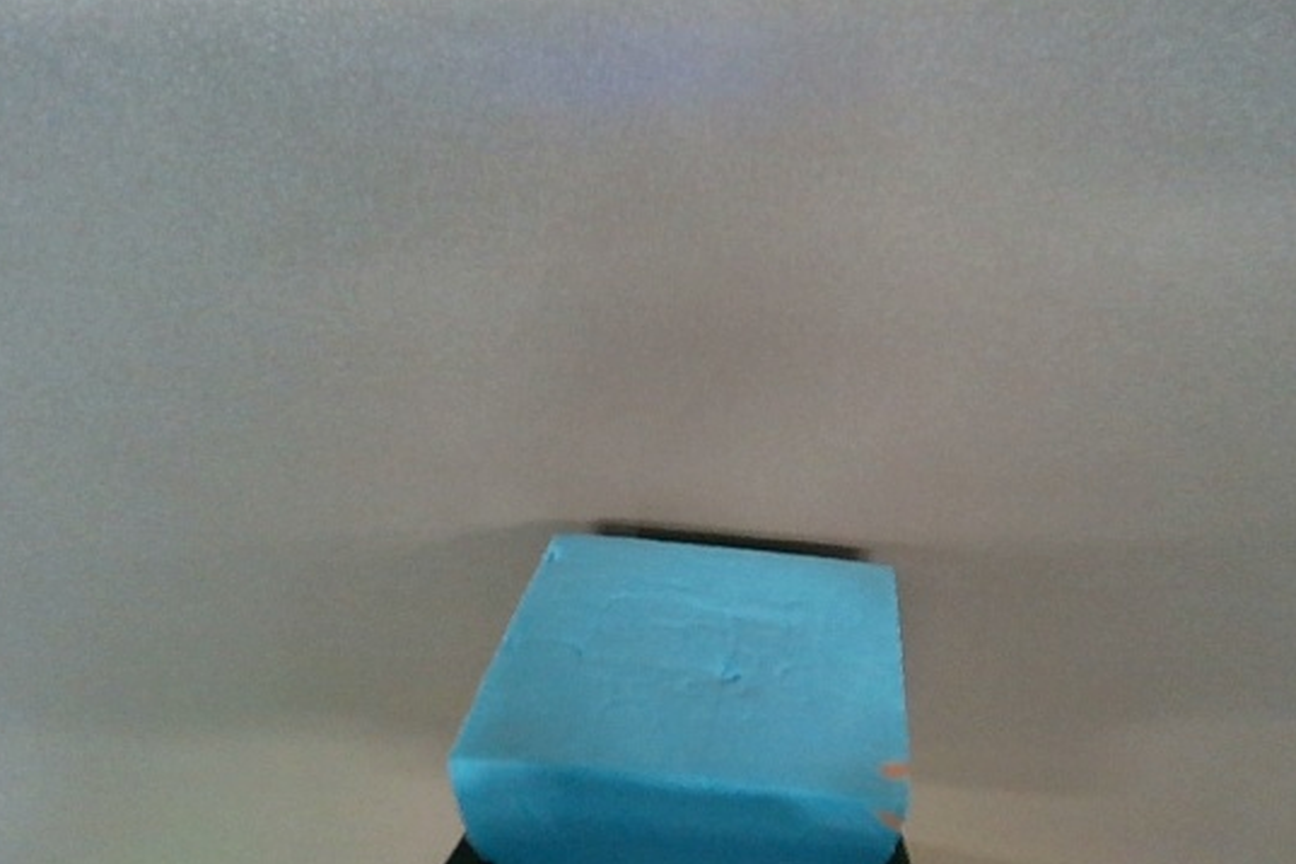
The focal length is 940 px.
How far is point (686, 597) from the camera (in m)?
0.15
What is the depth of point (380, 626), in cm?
19.4
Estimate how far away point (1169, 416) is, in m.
0.16
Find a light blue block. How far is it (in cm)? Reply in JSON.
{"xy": [679, 756], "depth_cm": 12.3}
